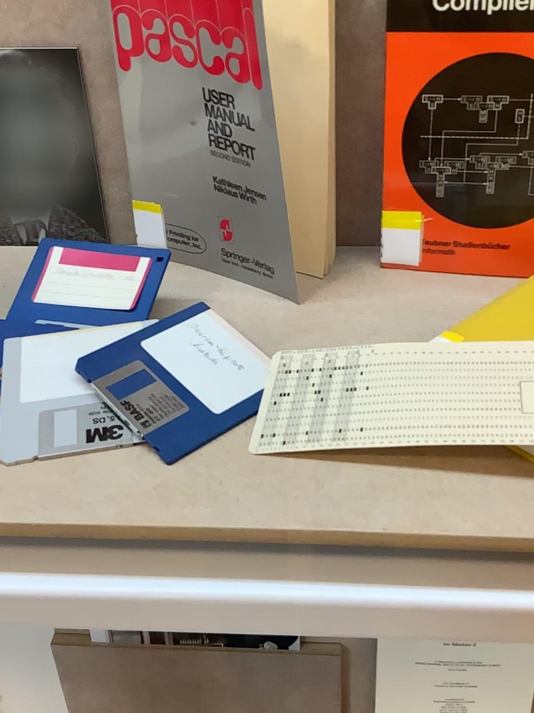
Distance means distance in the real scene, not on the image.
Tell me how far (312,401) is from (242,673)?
2.04 ft

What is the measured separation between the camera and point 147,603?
46 cm

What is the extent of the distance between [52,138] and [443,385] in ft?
1.12

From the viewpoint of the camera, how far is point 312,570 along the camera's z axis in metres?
0.44

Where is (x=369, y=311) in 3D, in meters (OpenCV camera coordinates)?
(0.07, -0.03, 0.57)

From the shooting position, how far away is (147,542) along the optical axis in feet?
1.42

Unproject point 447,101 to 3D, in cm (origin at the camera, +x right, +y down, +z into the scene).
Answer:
(12, -17, 57)

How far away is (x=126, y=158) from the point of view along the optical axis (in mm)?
622

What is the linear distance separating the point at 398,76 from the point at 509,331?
0.20 meters

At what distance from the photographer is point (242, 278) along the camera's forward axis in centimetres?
61

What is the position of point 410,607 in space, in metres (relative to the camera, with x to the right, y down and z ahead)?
(0.07, 0.12, 0.43)

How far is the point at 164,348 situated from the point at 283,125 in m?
0.16

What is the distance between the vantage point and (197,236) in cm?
62

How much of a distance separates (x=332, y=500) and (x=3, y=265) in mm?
347

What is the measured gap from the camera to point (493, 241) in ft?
1.98

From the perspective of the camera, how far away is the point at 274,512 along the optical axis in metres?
0.42

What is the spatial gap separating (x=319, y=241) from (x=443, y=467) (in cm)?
22

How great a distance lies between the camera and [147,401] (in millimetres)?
479
